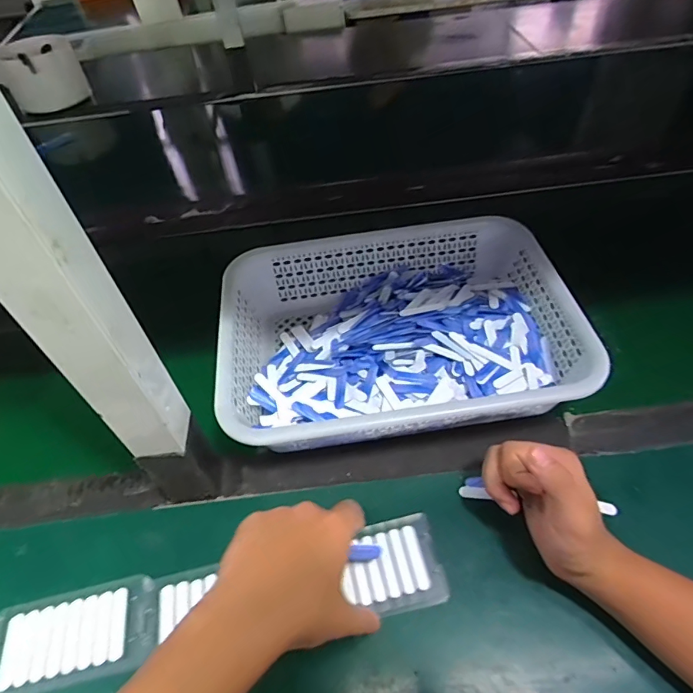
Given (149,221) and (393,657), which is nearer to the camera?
(393,657)

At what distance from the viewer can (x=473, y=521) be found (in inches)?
16.55

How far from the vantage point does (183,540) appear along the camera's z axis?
42.9cm

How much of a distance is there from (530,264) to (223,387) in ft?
1.213

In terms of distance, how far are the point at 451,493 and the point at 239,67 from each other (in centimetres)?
102.2

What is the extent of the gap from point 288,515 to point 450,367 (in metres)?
0.238

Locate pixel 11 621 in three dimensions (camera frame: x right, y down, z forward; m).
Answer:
(-0.275, 0.226, 0.387)

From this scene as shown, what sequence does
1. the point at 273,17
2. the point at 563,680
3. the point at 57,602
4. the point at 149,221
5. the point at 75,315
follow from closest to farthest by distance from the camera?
the point at 75,315 < the point at 563,680 < the point at 57,602 < the point at 149,221 < the point at 273,17

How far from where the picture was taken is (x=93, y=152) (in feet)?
4.119

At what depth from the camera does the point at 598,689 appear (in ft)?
1.097

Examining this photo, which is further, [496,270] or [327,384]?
[496,270]

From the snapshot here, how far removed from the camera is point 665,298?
868 millimetres

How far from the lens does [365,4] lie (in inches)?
60.11

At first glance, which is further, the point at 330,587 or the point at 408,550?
the point at 408,550

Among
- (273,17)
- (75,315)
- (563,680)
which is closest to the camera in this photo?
(75,315)

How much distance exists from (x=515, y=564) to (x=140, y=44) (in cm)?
162.0

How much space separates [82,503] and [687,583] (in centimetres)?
51.7

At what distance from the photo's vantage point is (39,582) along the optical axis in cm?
41.2

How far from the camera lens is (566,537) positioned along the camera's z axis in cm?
31.6

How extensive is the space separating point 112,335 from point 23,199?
90 mm

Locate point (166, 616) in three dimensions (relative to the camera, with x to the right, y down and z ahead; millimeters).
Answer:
(-145, 218, 378)

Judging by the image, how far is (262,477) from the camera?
46.3 cm

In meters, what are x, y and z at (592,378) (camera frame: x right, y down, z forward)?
(0.221, 0.029, 0.421)
